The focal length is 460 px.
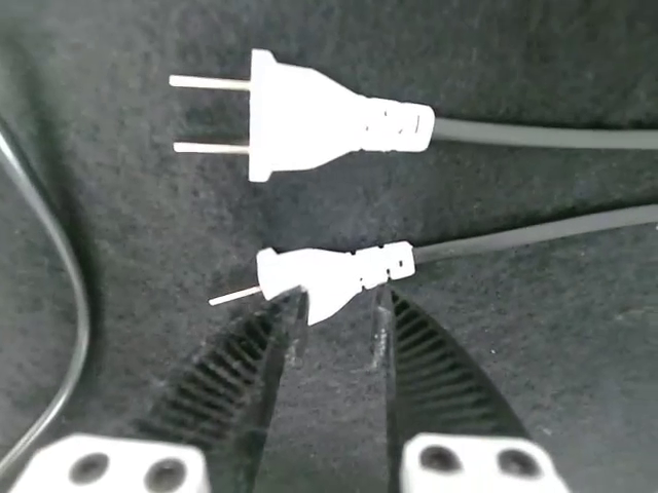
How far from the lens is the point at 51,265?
4.26 inches

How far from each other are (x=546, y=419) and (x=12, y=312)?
0.171 metres

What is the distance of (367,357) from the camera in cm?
13.9

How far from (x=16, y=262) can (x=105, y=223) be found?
0.077 ft

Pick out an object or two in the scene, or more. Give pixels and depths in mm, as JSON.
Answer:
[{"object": "black tabletop", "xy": [576, 348], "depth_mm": 148}, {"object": "two-prong plug", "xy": [329, 276], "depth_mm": 118}]

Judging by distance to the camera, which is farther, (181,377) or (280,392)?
(280,392)

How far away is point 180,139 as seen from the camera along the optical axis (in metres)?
0.096

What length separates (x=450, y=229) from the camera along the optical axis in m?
0.117

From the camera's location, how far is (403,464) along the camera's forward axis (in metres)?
0.075

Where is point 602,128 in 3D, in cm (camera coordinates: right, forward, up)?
(6.0, 10.7, 2.7)

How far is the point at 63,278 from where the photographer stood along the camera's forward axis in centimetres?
11.0

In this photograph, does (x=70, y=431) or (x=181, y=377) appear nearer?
(x=181, y=377)

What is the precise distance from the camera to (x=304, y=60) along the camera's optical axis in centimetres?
9.0

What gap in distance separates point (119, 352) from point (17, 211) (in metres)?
0.046

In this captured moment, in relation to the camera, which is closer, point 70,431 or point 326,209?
point 326,209

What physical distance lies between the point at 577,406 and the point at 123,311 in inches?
6.02

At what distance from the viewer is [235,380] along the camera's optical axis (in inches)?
3.75

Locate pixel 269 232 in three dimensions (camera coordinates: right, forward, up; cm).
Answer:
(-1.7, 11.1, 0.3)
